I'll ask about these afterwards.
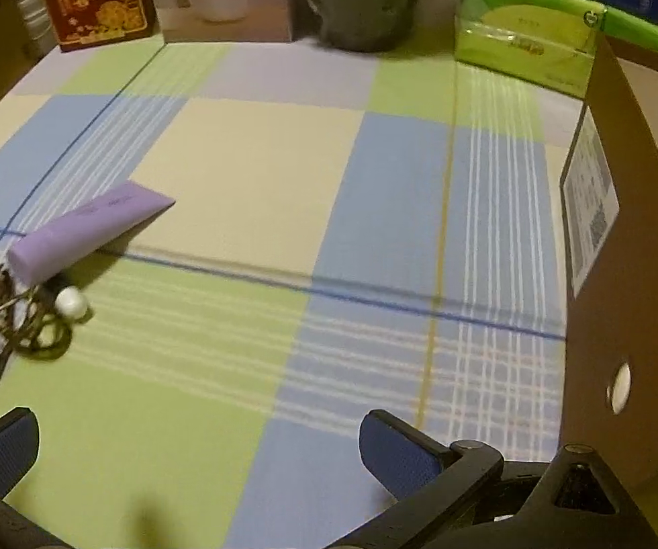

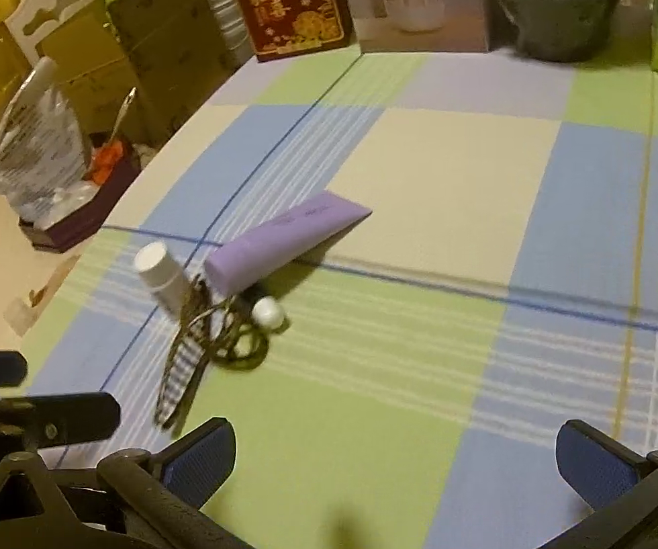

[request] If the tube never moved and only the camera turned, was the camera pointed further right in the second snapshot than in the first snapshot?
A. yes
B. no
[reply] B
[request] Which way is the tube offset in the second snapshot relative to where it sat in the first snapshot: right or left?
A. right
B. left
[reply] A
